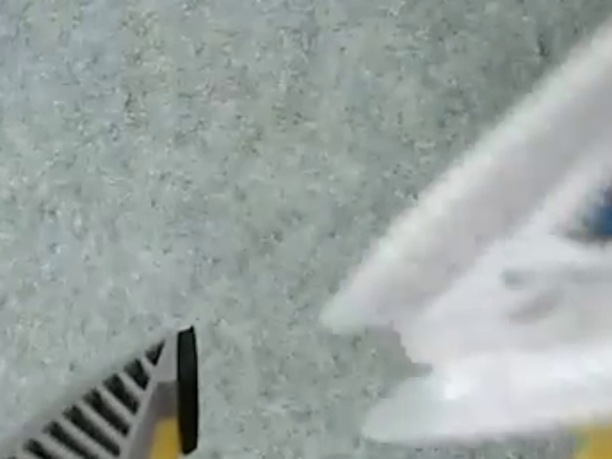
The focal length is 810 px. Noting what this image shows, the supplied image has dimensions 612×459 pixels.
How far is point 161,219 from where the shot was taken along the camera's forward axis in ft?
1.05

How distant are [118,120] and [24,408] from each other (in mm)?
125

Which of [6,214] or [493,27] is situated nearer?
[493,27]

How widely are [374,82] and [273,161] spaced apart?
48mm

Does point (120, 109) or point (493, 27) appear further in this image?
point (120, 109)

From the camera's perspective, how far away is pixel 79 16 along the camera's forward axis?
0.35 metres

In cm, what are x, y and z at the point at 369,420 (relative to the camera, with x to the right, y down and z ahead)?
(2.2, 6.6, 28.5)

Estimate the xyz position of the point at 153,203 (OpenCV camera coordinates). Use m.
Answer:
(-0.061, -0.010, 0.321)

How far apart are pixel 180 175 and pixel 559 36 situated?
14.7 cm

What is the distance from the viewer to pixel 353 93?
307mm

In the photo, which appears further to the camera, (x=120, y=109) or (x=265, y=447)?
(x=120, y=109)

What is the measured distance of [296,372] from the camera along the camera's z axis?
294mm

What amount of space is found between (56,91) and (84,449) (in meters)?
0.27

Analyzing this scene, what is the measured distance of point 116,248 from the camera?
32.2cm

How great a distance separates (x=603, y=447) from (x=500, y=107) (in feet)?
0.64

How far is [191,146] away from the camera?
0.32 metres

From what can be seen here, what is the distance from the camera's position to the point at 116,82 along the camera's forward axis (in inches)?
13.20

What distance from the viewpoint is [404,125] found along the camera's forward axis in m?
0.30

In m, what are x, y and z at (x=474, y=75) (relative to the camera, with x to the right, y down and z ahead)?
(0.060, -0.055, 0.296)

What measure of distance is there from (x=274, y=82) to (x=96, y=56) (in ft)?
0.27

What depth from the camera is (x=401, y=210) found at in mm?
294
